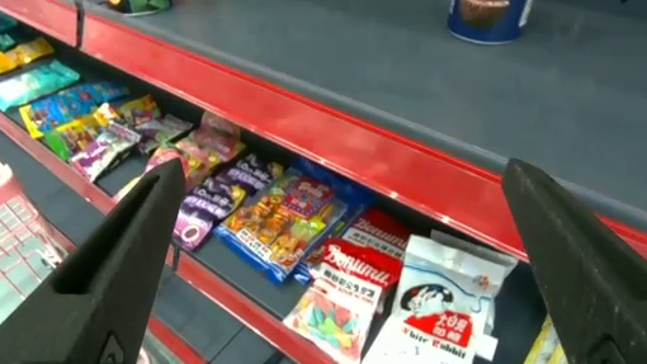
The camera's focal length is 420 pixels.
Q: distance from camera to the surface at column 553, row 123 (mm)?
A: 284 mm
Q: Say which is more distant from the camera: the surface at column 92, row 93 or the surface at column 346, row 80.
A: The surface at column 92, row 93
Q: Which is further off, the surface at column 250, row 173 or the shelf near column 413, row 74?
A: The surface at column 250, row 173
